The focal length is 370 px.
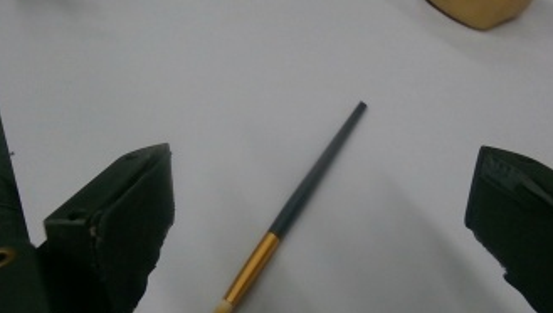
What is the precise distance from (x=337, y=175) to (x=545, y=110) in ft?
0.488

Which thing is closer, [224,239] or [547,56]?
[224,239]

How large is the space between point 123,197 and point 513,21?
33.9cm

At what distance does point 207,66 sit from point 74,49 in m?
0.102

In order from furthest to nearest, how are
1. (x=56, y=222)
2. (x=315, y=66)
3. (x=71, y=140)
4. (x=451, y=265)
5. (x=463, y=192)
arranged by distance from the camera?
(x=315, y=66) > (x=71, y=140) > (x=463, y=192) > (x=451, y=265) > (x=56, y=222)

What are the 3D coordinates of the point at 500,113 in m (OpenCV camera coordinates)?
(0.142, -0.027, 0.228)

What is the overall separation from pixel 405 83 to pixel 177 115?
0.153m

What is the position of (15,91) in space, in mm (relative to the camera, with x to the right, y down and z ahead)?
(-172, -43, 241)

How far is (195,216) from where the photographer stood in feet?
0.607

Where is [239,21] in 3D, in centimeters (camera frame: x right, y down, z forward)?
(-3.0, -10.9, 29.1)

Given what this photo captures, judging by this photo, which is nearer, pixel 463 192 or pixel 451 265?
pixel 451 265

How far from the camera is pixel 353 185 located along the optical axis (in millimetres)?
196

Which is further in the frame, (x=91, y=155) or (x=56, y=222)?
(x=91, y=155)

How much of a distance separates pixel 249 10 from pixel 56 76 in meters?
0.152

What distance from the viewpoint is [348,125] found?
8.65 inches

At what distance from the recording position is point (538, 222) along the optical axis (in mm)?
71

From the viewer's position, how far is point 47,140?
21.5 centimetres

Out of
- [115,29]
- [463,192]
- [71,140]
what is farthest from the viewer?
[115,29]

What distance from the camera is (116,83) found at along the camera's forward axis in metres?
0.246

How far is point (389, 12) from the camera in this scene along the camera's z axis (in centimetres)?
29.9

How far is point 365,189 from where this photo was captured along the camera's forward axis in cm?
19.4

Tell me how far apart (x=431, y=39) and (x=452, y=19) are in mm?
38

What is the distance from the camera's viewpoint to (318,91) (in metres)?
0.240
